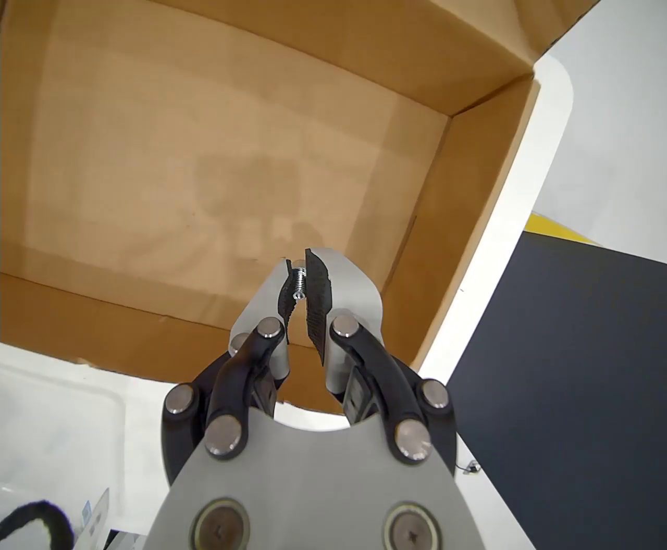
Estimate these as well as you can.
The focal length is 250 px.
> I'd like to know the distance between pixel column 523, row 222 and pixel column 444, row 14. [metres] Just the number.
0.173
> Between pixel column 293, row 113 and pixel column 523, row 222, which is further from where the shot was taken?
pixel column 523, row 222
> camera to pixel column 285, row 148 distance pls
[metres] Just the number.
0.167
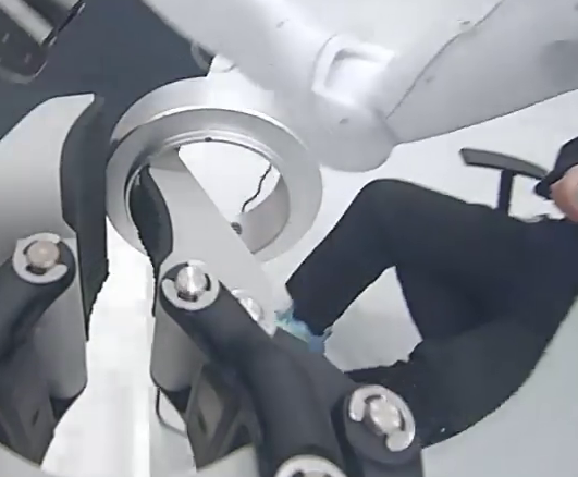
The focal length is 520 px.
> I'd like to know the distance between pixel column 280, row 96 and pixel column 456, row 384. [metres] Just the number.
0.703
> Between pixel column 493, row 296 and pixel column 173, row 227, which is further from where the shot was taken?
pixel column 493, row 296
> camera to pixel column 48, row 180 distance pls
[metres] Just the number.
0.094
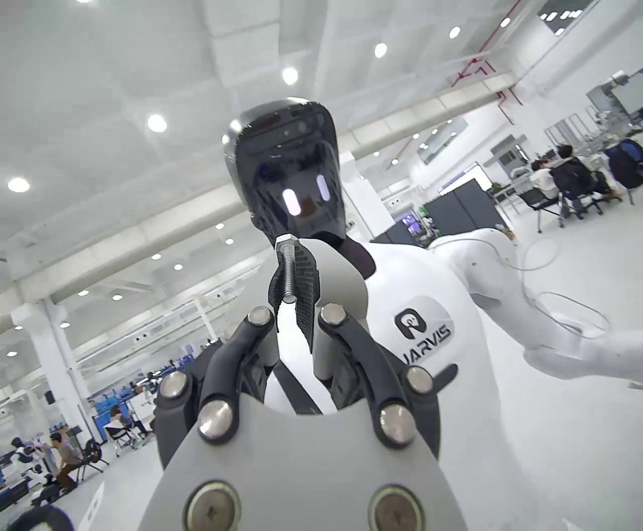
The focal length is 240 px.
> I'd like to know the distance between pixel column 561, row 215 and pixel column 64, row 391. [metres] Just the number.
8.024
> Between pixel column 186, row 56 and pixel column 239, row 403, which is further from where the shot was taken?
pixel column 186, row 56
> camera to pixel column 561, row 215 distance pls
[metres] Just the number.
2.675
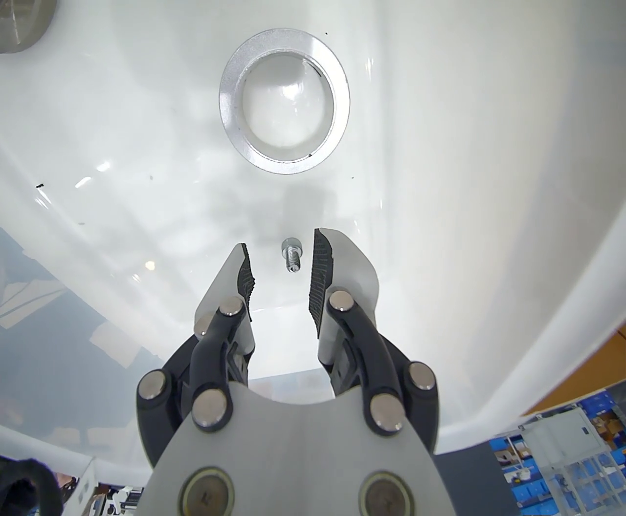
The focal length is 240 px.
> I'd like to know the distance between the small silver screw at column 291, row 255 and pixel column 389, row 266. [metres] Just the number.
0.076
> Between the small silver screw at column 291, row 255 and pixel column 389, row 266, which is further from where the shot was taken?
pixel column 389, row 266
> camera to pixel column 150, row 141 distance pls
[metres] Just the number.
0.105
